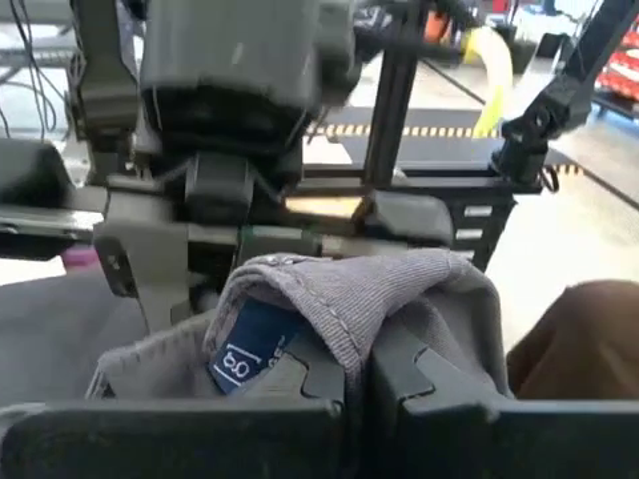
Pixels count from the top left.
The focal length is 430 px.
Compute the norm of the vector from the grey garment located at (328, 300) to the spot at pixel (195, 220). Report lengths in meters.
Approximately 0.088 m
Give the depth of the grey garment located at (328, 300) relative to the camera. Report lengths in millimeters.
Approximately 79 mm
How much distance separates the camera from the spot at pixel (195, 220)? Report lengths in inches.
Approximately 6.0 in
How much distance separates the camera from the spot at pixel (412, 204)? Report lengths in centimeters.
Approximately 17.7 cm
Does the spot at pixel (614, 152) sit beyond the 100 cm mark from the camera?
Yes
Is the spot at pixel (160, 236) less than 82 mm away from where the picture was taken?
No
